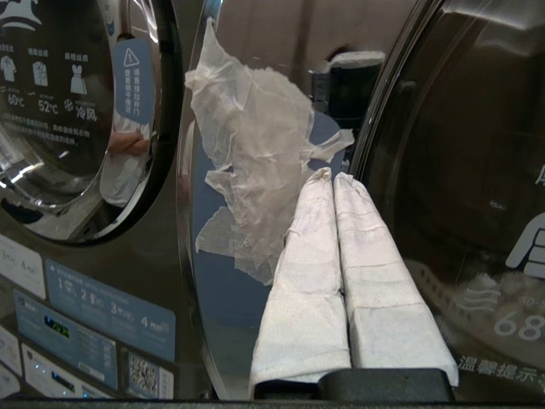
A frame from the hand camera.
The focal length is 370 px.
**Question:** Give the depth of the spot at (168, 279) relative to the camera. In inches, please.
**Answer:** Its depth is about 21.6 inches.

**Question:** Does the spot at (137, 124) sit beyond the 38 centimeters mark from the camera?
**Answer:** Yes.

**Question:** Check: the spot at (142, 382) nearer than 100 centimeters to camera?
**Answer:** Yes.

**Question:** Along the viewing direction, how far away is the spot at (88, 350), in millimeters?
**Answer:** It's 687 millimeters away.

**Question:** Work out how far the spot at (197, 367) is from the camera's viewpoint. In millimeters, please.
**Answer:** About 587 millimeters.

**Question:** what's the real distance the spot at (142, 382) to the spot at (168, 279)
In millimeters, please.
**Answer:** Approximately 232 millimeters.

